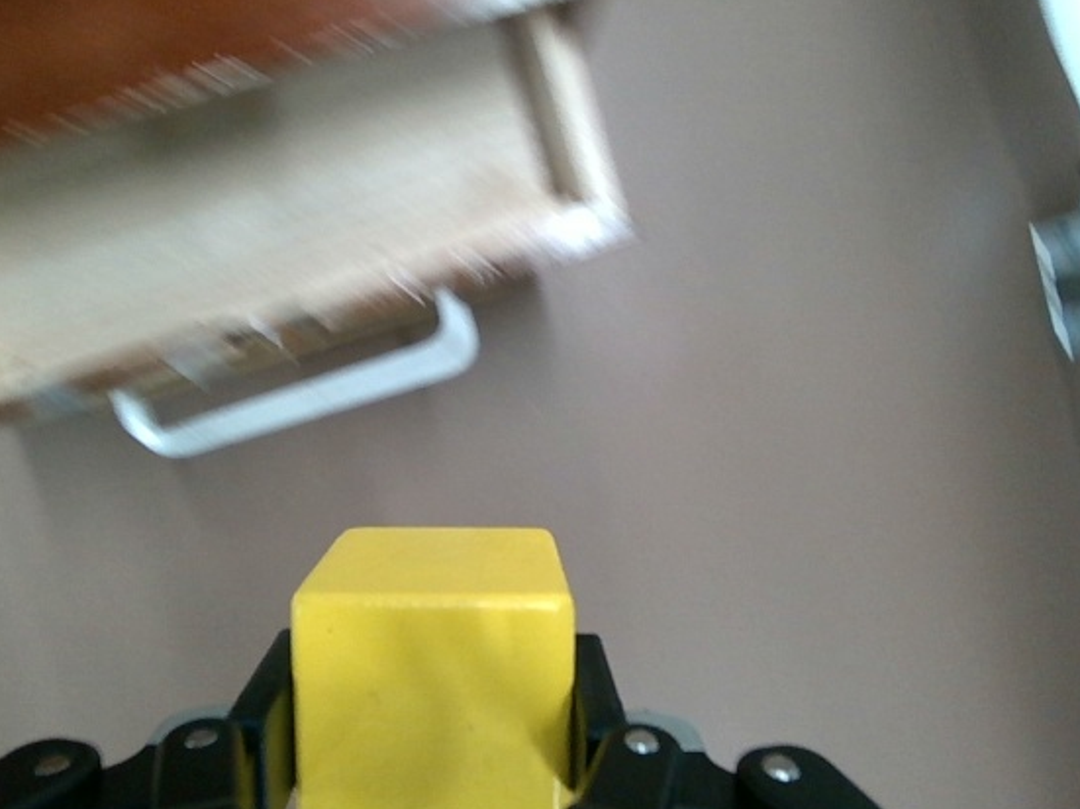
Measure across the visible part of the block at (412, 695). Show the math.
Real span ≈ 4.9 cm
Edge pixels: (296, 695), (571, 695)
Apparent span = 571 - 296 = 275 px
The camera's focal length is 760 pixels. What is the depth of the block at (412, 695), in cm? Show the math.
Depth = focal length × real span / apparent span = 760 × 4.9 / 275 = 13.5 cm
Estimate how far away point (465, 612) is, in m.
0.13
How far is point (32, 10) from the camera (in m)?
0.29
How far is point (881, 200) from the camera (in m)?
0.53
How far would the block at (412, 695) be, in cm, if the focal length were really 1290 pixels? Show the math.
Depth = focal length × real span / apparent span = 1290 × 4.9 / 275 = 23.0 cm
